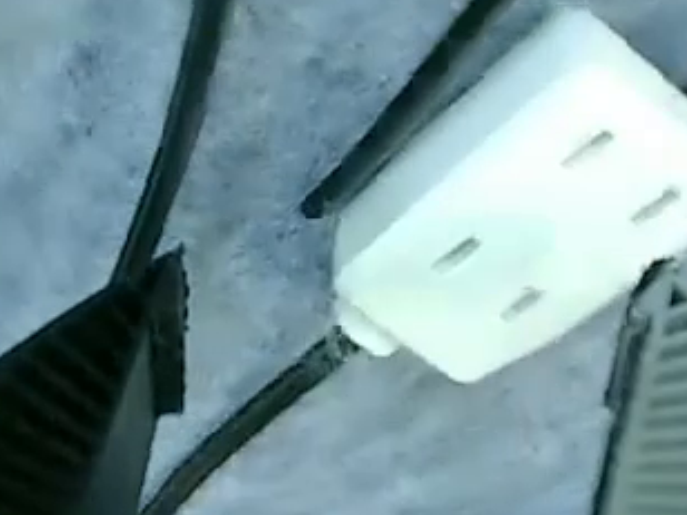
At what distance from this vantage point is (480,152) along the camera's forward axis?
13.7 cm

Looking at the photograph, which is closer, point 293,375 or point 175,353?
point 175,353

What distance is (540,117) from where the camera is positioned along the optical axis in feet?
0.435

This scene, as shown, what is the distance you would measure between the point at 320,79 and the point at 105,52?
0.031 m

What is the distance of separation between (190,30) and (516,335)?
0.221 ft

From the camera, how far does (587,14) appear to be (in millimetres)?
141

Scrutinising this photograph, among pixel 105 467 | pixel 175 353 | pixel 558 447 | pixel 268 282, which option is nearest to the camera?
pixel 105 467

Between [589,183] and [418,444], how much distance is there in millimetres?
72

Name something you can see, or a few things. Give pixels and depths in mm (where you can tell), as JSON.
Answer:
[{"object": "black cord", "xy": [235, 424]}, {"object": "white outlet block", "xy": [538, 195], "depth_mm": 140}]

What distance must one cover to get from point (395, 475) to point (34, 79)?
10.5cm

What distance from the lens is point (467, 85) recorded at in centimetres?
14.8

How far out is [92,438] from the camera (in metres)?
0.101

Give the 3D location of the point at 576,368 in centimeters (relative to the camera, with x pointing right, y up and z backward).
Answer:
(4.1, -1.9, -18.9)

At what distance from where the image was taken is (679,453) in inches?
3.96

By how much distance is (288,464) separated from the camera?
0.621 feet

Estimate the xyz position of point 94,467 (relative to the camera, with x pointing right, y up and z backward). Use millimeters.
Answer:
(-24, -20, -99)

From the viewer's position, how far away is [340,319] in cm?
15.8

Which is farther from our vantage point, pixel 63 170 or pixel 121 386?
pixel 63 170
